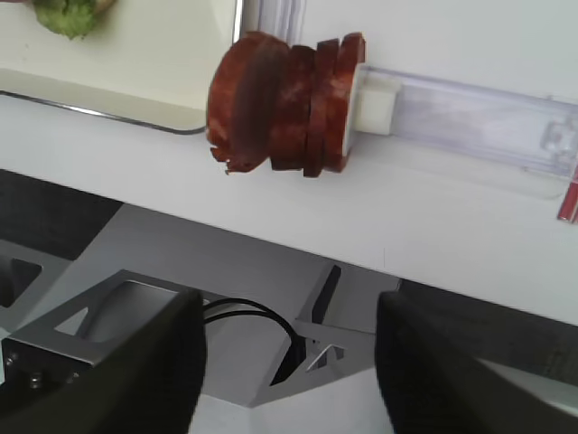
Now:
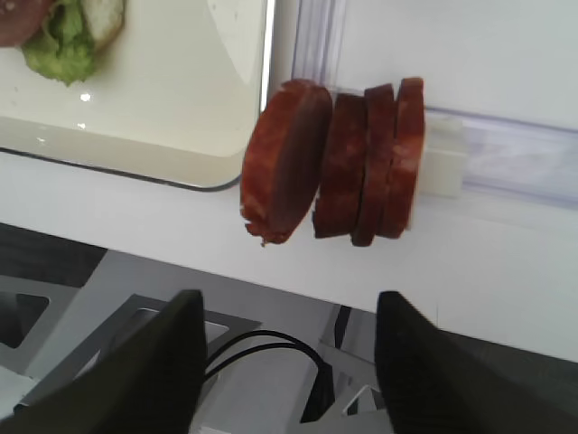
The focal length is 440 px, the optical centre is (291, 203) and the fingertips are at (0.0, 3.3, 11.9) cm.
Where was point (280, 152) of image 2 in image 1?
[240, 83]
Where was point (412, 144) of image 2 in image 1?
[345, 78]
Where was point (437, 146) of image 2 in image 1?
[371, 88]
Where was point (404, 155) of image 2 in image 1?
[339, 87]
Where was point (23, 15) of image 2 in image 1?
out of view
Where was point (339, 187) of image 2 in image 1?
[289, 118]
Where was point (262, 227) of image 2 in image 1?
[225, 152]
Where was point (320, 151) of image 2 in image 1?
[277, 93]
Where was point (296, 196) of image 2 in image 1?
[256, 129]
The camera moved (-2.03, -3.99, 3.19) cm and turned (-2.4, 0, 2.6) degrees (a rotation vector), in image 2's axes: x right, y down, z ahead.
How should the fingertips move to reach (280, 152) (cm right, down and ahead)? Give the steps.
Match in image 1: (240, 83)
Lens distortion: small
Without the rotation = (240, 83) rotated by (2.4, 0, -2.6) degrees = (233, 65)
Shift in y = 65 − 152 = -87 px
Pixels from centre = 65 − 203 = -138 px
Depth = (focal length × move down − pixels from centre × move ahead) ÷ shift = (440 × (-3.99) − (-138) × 3.19) ÷ (-87) = (-1755.6 − (-440.22)) ÷ (-87) = -1315.38 ÷ (-87) = 15.1 cm
Right of the camera = (x − centre x) × depth ÷ focal length = (280 − 291) × 15.1 ÷ 440 = -0.4 cm
Down from the camera = (y − centre y) × depth ÷ focal length = (152 − 203) × 15.1 ÷ 440 = -1.8 cm
From the fingertips = (right, down, depth) − fingertips = (-0.4, -1.8, 15.1) − (0.0, 3.3, 11.9) = (-0.4, -5.1, 3.2) cm
Would closing now pinch that exact spot? no
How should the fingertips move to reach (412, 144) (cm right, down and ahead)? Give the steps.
Match in image 1: (345, 78)
Lens distortion: small
Without the rotation = (345, 78) rotated by (2.4, 0, -2.6) degrees = (339, 55)
Shift in y = 55 − 144 = -89 px
Pixels from centre = 55 − 203 = -148 px
Depth = (focal length × move down − pixels from centre × move ahead) ÷ shift = (440 × (-3.99) − (-148) × 3.19) ÷ (-89) = (-1755.6 − (-472.12)) ÷ (-89) = -1283.48 ÷ (-89) = 14.4 cm
Right of the camera = (x − centre x) × depth ÷ focal length = (412 − 291) × 14.4 ÷ 440 = 4.0 cm
Down from the camera = (y − centre y) × depth ÷ focal length = (144 − 203) × 14.4 ÷ 440 = -1.9 cm
From the fingertips = (right, down, depth) − fingertips = (4.0, -1.9, 14.4) − (0.0, 3.3, 11.9) = (4.0, -5.2, 2.5) cm
Would closing now pinch that exact spot? no
